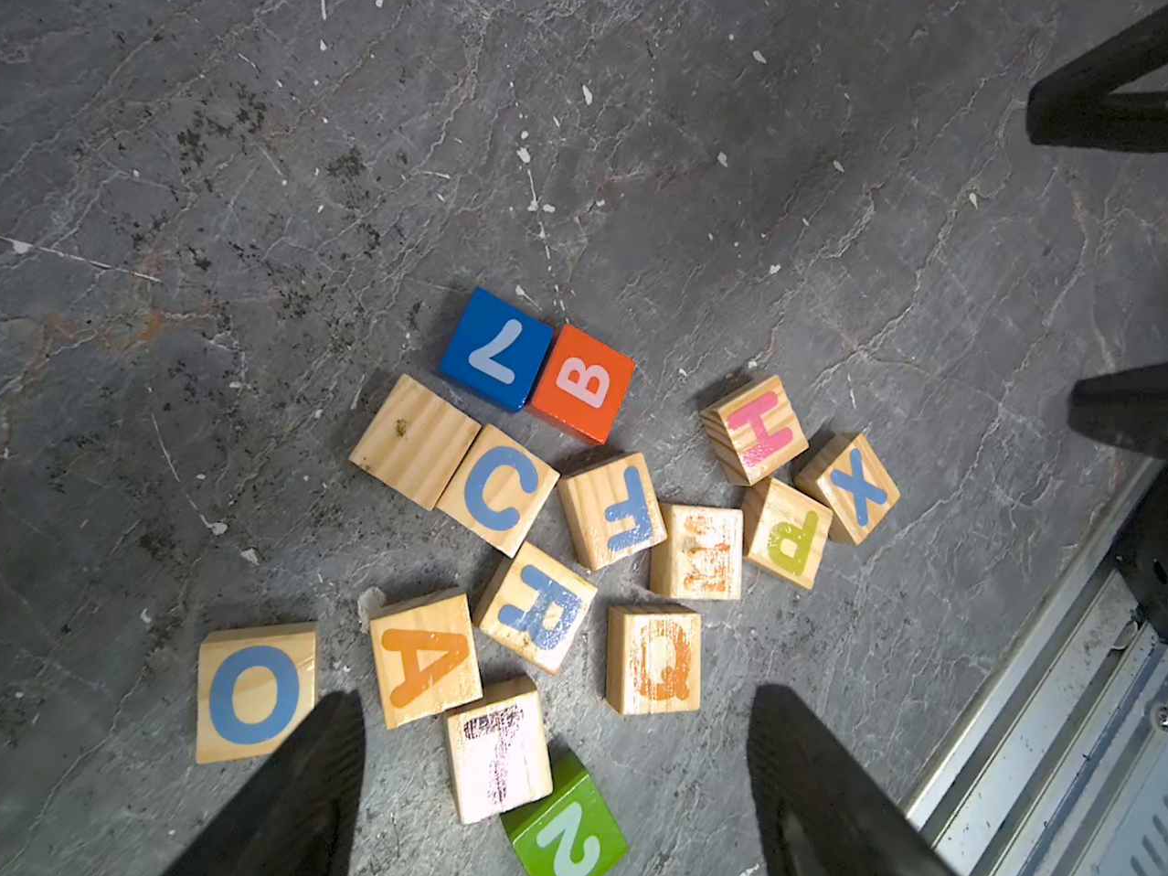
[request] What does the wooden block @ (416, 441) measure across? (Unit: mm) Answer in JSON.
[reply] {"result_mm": 28}
